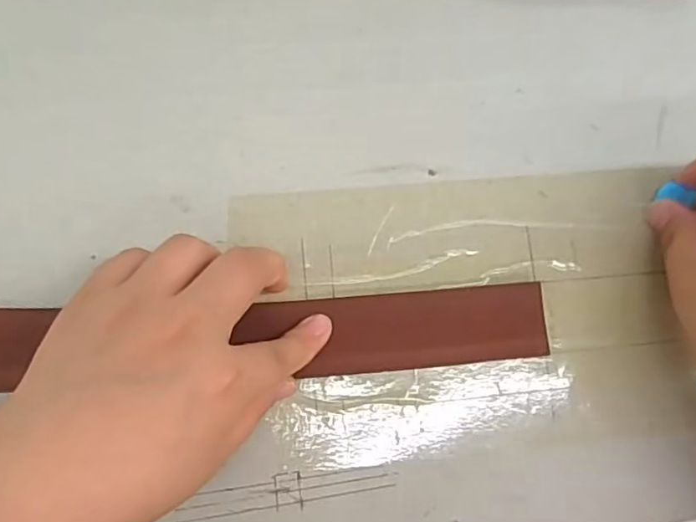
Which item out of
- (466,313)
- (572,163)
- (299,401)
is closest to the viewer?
(299,401)

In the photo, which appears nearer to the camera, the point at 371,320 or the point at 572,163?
the point at 371,320

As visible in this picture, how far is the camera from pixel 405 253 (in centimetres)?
29.4

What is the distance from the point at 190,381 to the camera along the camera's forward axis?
19.3cm

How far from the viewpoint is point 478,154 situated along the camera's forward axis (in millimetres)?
314

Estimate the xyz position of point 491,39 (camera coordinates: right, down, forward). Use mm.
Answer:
(70, -109, 330)

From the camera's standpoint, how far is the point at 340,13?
1.026 ft

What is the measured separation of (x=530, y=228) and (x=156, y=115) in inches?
7.43

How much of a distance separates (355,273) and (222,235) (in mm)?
64

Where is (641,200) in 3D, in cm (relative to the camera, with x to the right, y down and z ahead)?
(14.7, -2.8, 32.9)

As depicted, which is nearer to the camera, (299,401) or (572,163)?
(299,401)

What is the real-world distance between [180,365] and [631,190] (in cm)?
25.0

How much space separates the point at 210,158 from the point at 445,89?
0.12 meters

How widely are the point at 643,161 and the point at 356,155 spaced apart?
0.15 meters

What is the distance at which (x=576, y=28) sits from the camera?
343mm

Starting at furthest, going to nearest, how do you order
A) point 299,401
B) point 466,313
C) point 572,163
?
point 572,163 > point 466,313 > point 299,401

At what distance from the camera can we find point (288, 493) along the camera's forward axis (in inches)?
10.11

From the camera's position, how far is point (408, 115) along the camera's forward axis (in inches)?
12.37

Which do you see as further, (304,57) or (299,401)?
(304,57)

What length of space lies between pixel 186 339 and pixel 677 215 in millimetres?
244

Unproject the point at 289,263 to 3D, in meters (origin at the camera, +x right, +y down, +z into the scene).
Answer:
(-0.028, 0.003, 0.282)

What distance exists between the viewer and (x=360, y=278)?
0.29 metres

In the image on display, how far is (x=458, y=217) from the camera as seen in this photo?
30.4 cm
